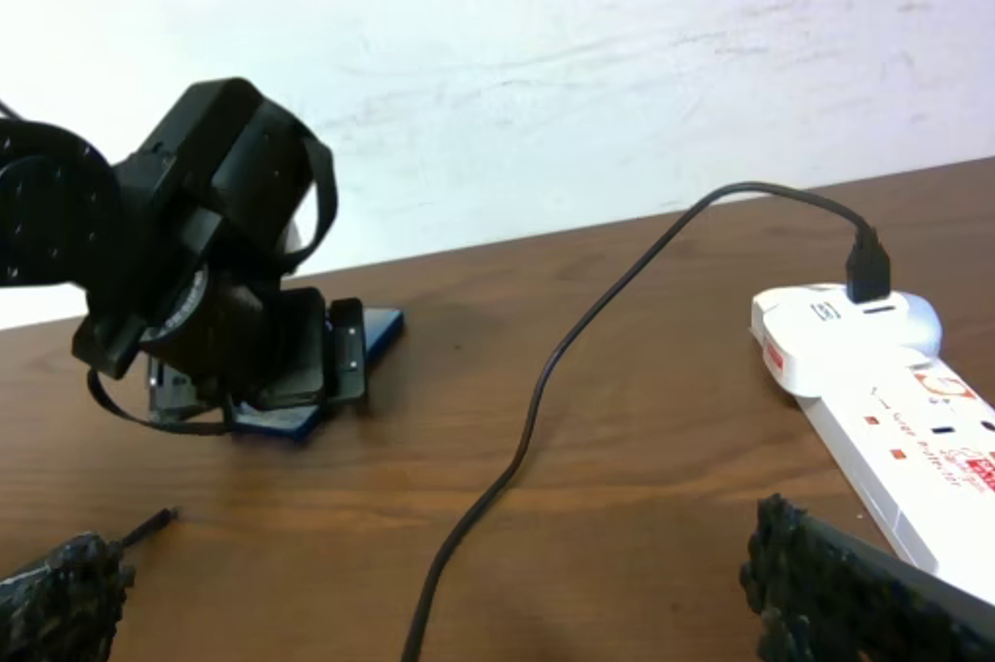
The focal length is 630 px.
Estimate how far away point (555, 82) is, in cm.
52.3
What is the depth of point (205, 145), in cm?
26.6
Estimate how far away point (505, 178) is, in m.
0.573
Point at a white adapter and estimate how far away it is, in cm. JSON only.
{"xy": [939, 464], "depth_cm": 24.5}
